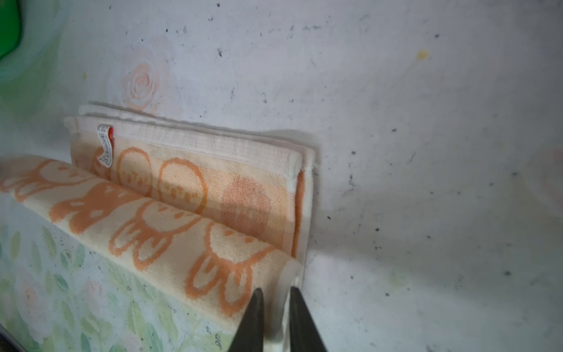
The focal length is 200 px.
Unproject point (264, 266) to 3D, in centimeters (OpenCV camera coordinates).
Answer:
(-0.6, 3.8, 10.0)

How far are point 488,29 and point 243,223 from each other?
0.16 metres

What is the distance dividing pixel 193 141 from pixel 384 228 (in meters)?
0.14

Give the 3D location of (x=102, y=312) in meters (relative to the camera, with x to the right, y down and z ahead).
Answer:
(-0.202, 0.138, 0.228)

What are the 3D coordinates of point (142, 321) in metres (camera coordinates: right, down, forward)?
(-0.137, 0.130, 0.202)

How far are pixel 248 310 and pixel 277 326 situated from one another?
0.058ft

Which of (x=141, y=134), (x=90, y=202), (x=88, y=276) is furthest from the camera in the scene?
(x=88, y=276)

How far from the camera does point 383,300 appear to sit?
0.12 metres

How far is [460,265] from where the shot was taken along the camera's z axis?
0.332ft

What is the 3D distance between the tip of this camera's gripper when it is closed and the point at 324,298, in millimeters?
51

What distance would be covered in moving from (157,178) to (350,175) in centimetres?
15.6

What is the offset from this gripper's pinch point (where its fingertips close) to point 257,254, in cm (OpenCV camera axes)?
(-0.9, -1.6, 1.1)

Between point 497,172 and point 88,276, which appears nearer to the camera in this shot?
point 497,172

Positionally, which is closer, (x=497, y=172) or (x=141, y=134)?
(x=497, y=172)

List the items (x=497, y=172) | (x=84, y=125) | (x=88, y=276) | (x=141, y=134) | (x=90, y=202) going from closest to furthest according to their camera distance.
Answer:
(x=497, y=172), (x=90, y=202), (x=141, y=134), (x=84, y=125), (x=88, y=276)

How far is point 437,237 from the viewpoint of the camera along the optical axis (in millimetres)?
104

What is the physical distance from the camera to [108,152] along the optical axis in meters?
0.19

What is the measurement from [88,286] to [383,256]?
0.32 meters

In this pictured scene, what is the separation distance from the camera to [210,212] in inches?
5.93

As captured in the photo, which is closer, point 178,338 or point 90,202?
point 90,202

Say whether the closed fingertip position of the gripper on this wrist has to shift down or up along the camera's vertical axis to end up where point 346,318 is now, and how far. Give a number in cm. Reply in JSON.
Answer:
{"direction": "down", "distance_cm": 2.8}

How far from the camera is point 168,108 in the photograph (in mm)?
166

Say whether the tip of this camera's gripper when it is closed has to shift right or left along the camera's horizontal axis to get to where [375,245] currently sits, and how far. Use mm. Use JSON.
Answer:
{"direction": "right", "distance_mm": 59}

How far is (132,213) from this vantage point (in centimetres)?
13.6

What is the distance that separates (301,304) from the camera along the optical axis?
0.08 meters

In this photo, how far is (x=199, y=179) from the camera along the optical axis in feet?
0.50

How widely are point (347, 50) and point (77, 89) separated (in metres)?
0.27
